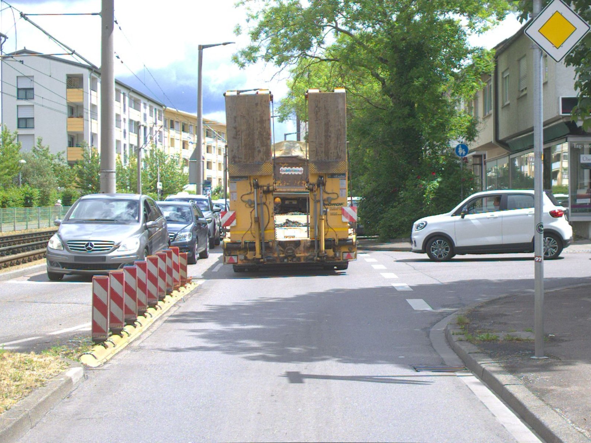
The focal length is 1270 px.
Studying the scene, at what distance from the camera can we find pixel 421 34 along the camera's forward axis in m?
36.7

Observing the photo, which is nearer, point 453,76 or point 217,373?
point 217,373

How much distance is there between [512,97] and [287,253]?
77.2ft

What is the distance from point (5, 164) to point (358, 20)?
3452 centimetres

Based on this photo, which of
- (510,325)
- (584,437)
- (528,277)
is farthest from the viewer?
(528,277)

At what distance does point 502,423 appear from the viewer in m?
8.73

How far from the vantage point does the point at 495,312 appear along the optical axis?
15350mm

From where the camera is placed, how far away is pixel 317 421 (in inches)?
336

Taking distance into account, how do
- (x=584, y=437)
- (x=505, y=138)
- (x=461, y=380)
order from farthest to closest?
(x=505, y=138) > (x=461, y=380) > (x=584, y=437)

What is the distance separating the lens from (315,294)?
64.3ft

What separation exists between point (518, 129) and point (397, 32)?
695 centimetres

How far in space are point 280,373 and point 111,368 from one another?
4.87 feet

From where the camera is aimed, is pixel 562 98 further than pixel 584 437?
Yes

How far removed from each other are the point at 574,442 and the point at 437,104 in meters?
31.3

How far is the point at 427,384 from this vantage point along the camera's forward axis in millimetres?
10431

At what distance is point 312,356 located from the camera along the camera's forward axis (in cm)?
1230

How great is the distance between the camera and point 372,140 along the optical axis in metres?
41.4

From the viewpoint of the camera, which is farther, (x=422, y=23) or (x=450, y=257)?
(x=422, y=23)

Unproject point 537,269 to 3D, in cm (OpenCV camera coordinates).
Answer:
(477, 94, 2486)

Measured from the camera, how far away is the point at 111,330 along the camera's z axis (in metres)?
14.3

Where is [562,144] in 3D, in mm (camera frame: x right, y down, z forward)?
(7887, -2267, 37360)

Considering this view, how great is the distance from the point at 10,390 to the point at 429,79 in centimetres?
3206

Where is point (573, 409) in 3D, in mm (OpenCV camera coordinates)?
(1894, 1275, 8606)
